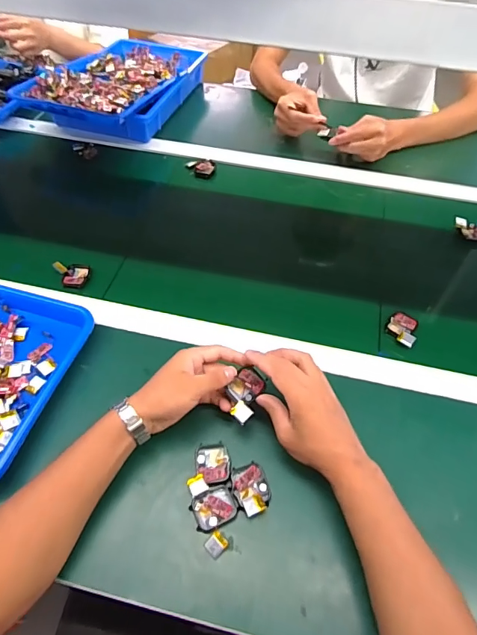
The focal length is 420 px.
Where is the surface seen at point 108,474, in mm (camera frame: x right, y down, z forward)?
(-134, 162, 436)

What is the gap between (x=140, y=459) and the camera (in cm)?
47.2

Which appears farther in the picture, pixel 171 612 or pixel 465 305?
pixel 465 305

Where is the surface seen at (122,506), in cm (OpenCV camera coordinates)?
(-12.2, 20.1, 44.6)

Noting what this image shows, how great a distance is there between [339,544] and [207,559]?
0.14 metres

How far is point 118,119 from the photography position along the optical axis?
755mm

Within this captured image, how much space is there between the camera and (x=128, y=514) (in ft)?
1.46

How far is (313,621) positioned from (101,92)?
0.86 metres

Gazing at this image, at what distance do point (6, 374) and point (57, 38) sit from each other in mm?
861

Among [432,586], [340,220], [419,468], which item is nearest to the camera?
[432,586]

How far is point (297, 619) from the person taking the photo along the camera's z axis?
1.303ft

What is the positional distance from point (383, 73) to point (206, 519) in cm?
105.2

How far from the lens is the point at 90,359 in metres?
0.55

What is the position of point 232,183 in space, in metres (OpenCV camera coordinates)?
(-0.013, -0.265, 0.833)

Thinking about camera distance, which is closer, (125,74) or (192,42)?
(125,74)

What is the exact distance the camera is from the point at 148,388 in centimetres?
45.5

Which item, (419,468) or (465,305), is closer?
(419,468)

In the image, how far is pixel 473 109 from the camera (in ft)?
2.87

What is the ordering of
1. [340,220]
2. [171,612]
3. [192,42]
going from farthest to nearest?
[192,42]
[340,220]
[171,612]

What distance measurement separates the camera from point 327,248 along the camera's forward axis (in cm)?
124.2

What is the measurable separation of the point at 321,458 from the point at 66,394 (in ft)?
1.05

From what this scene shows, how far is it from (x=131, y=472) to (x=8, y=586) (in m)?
0.14

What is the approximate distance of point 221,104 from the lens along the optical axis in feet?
3.29
